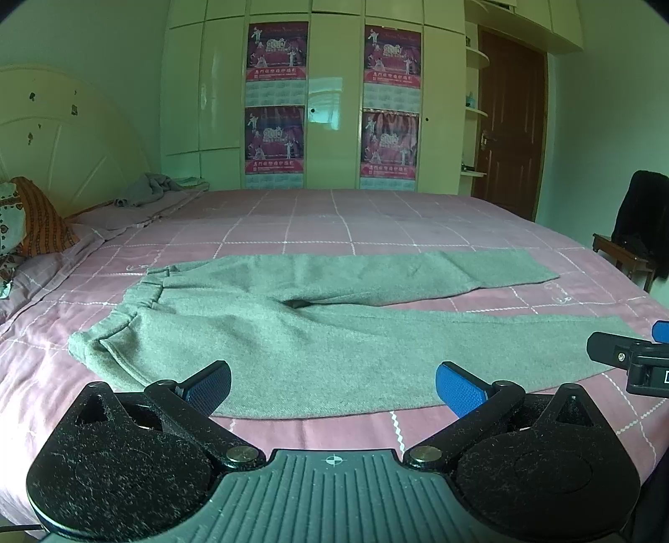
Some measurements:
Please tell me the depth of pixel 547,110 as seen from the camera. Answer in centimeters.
It's 221.1 centimeters away.

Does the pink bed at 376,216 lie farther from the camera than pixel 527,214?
No.

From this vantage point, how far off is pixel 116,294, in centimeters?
About 46.5 centimeters from the camera.

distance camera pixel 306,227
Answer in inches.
Its depth is about 31.6 inches.

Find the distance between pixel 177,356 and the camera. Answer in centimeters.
About 26.1 centimeters from the camera.

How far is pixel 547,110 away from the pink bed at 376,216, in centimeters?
Close to 278.9 centimeters.

